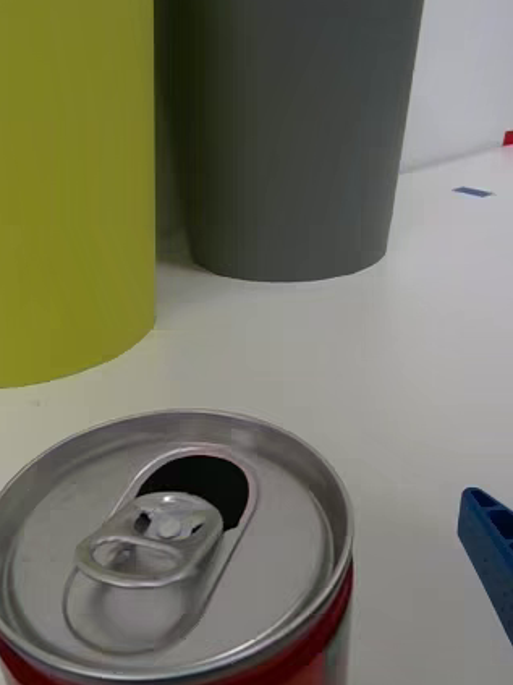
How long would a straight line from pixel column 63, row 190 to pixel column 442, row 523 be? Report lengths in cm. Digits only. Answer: 22.0
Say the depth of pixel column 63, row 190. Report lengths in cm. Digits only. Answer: 29.7
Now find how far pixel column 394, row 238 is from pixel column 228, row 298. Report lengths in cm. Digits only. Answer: 17.1
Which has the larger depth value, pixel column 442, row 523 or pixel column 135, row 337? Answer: pixel column 135, row 337
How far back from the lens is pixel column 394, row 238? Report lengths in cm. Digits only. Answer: 52.2
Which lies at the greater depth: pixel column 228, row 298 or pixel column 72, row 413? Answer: pixel column 228, row 298
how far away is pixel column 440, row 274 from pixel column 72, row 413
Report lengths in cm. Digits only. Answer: 27.3
